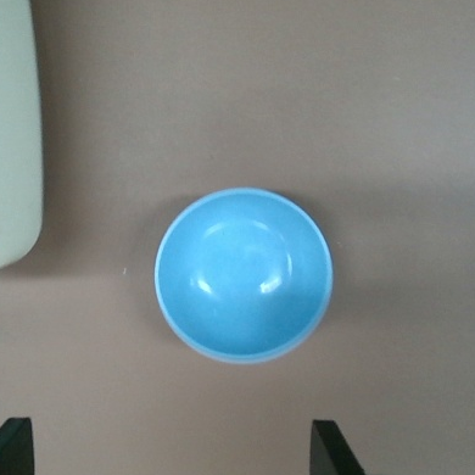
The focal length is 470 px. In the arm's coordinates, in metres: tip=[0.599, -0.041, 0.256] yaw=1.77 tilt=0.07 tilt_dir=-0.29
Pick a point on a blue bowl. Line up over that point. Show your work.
Blue bowl: at (244, 267)
Going straight down, the gripper lands at: (198, 302)
Error right in the picture ≈ 0.038 m
Error up in the picture ≈ 0.029 m
Picture right, in the arm's axes = (cos(yaw), sin(yaw)) = (cos(1.77), sin(1.77)) = (-0.198, 0.980)
Picture up, in the arm's axes = (-sin(yaw), cos(yaw)) = (-0.980, -0.198)
Move = error right · picture right + error up · picture up = 0.038 · (-0.198, 0.980) + 0.029 · (-0.980, -0.198) = (-0.036, 0.031) m
Target = tip + move = (0.599, -0.041) + (-0.036, 0.031) = (0.563, -0.010) m
Distance to move = √((-0.036)² + 0.031²) = 0.048 m
Lined up already (within 0.02 m)? 0.048 ≥ 0.02, so no
